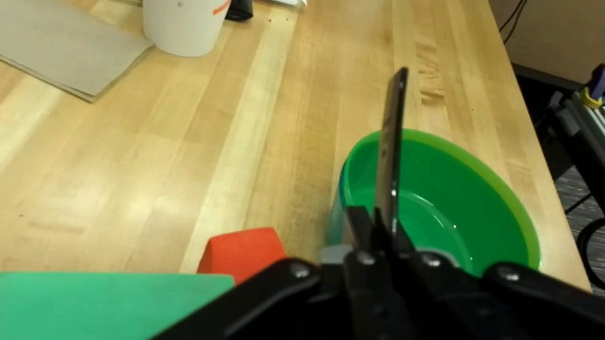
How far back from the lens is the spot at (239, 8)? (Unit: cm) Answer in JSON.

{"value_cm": 42.4}

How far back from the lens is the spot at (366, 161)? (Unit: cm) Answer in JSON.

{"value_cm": 29.4}

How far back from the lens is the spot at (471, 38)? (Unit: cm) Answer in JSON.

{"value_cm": 57.7}

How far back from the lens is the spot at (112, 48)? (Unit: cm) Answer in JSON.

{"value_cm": 34.6}

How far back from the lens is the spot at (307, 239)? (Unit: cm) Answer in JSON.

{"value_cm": 29.3}

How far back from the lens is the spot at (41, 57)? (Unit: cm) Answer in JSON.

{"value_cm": 31.8}

